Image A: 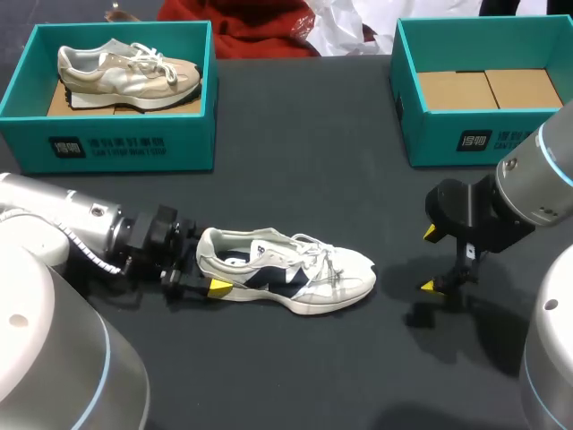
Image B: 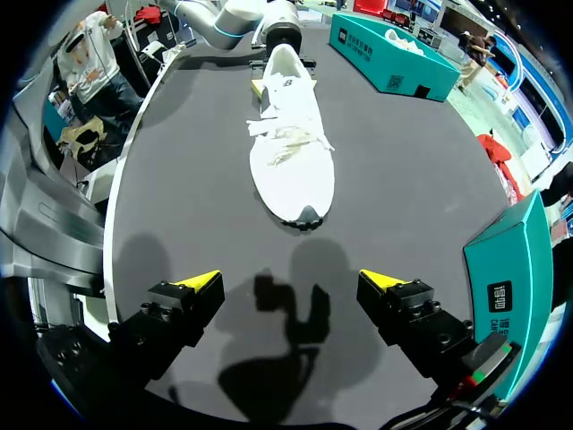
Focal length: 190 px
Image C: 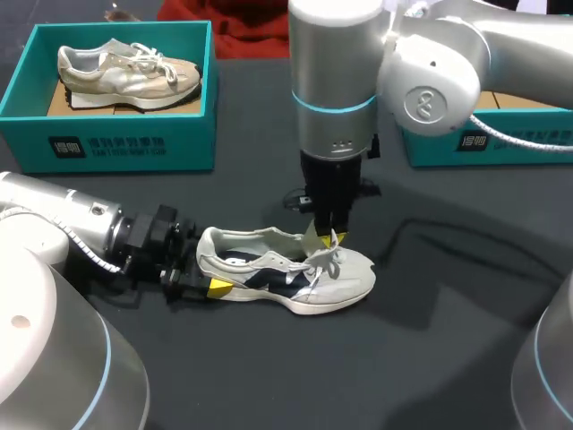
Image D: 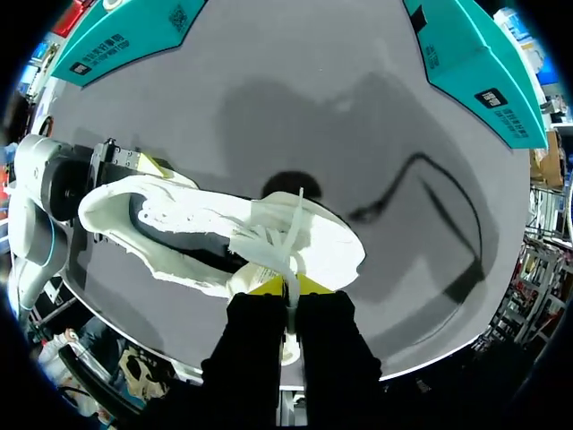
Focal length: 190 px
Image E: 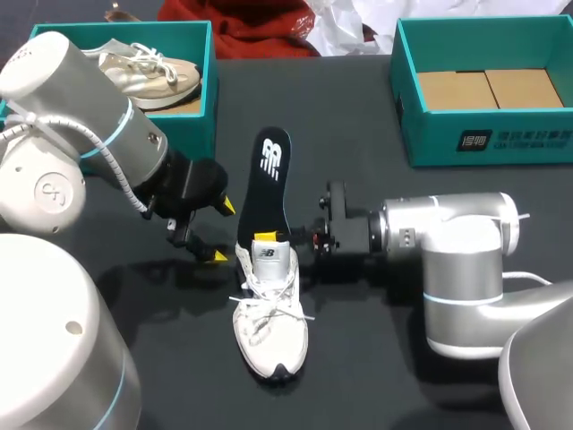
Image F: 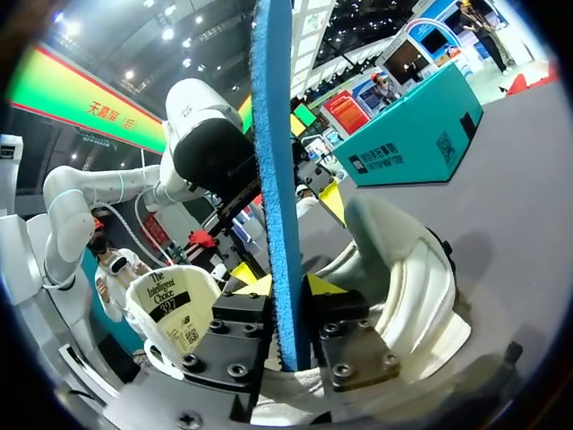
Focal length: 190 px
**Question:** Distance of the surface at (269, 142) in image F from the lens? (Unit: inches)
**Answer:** I'd say 2.5 inches.

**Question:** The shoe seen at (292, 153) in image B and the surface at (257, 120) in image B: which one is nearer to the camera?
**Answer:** I'd say the shoe seen at (292, 153) in image B.

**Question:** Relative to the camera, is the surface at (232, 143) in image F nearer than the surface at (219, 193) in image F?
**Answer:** Yes

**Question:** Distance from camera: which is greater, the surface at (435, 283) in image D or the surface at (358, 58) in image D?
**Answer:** The surface at (435, 283) in image D is more distant.

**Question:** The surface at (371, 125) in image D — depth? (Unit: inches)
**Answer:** Its depth is about 8.0 inches.

